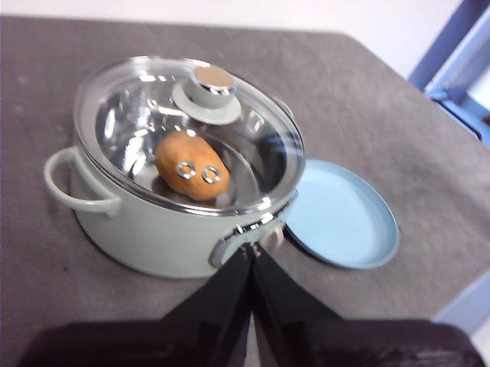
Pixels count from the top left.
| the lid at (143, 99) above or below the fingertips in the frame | Above. |
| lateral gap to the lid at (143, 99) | Left: 12.7 centimetres. |
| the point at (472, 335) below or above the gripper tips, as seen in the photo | Below. |
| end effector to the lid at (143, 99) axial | 30.7 centimetres. |
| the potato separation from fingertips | 27.1 centimetres. |
